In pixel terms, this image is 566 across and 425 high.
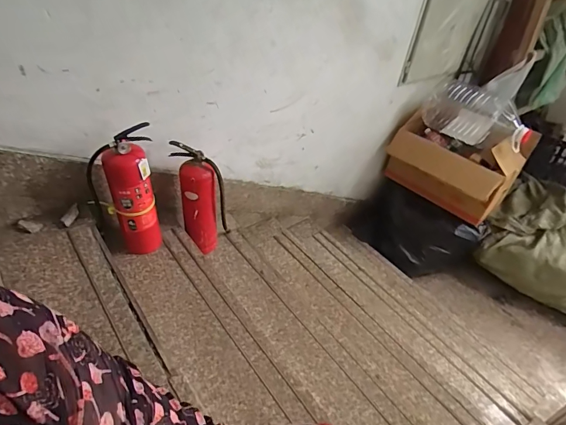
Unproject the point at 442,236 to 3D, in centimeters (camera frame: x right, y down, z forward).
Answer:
(85.7, 13.2, 213.7)

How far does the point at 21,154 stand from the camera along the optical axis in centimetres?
101.1

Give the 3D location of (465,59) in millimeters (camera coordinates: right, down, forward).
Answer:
(1024, -862, 2237)

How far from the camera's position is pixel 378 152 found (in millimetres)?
2277

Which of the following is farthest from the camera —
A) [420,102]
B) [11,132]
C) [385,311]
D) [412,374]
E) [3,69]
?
[420,102]

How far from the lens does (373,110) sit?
2.04 m

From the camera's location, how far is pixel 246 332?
113.7 cm

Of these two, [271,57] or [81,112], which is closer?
[81,112]

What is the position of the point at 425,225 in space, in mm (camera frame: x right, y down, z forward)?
(790, 71, 2200)

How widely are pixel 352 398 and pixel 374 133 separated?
1.41 metres

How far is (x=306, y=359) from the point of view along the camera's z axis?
1.25m

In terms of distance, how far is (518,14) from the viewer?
2.07 metres

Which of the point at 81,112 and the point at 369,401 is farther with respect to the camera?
the point at 369,401

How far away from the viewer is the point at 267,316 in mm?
1361

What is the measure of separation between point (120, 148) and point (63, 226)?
1.068 ft

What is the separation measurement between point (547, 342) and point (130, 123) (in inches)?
92.26

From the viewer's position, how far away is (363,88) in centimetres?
191.5

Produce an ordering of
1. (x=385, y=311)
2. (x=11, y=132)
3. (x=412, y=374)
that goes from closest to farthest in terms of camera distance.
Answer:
(x=11, y=132)
(x=412, y=374)
(x=385, y=311)

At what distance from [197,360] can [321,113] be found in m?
1.23

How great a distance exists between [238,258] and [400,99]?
4.174 ft

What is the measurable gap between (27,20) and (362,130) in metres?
1.59

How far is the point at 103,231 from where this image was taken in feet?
4.13

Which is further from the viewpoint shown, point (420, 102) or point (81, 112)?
point (420, 102)
